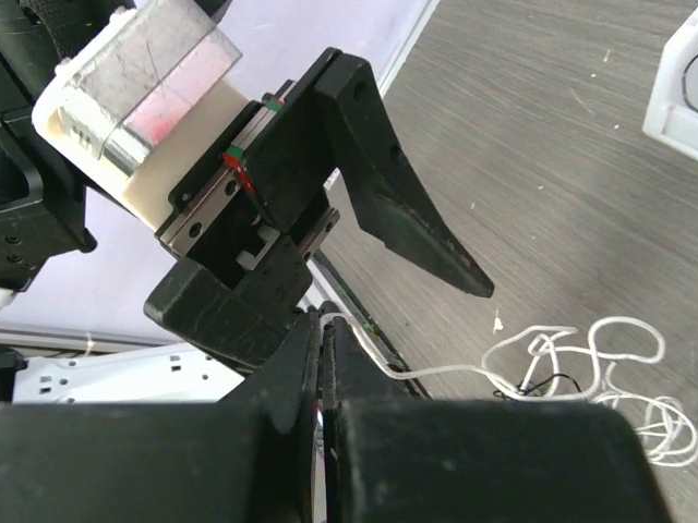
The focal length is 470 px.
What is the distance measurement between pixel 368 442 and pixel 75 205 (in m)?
0.236

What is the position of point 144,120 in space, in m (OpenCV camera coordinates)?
(-0.054, -0.037, 0.122)

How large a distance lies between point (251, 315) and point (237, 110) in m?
0.072

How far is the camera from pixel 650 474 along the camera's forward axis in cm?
3.2

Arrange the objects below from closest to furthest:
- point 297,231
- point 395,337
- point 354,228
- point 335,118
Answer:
1. point 335,118
2. point 297,231
3. point 395,337
4. point 354,228

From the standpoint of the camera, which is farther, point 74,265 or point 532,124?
point 74,265

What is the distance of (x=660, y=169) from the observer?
358mm

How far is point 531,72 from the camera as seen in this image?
0.457 m

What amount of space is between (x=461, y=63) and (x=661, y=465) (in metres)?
0.419

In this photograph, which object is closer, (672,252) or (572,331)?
(672,252)

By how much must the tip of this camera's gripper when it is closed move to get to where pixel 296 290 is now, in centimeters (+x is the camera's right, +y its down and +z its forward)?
(-1.7, -0.6, 7.7)

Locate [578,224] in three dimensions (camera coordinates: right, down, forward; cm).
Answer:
(18.8, -3.0, 39.3)

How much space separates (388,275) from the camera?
1.777ft

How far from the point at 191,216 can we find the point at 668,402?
0.335 meters

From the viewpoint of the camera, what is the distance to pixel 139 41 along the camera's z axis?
0.375 ft

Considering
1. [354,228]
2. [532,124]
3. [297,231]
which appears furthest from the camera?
[354,228]

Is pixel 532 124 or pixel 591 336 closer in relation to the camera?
pixel 591 336

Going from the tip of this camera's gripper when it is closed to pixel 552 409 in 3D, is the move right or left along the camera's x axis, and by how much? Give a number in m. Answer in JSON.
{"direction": "right", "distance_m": 0.024}

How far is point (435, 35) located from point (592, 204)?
0.300 metres

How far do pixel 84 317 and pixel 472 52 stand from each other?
63.8 cm

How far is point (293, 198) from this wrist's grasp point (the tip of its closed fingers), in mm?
61

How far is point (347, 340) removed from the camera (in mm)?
116

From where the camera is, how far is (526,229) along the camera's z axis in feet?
1.402

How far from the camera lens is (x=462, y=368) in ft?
1.460

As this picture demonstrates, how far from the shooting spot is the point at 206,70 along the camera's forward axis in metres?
0.122

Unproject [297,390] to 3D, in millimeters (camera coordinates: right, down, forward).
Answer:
(-9, 23, 84)

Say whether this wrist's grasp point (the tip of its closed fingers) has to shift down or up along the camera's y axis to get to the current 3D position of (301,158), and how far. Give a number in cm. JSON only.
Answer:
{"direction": "up", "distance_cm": 6.0}
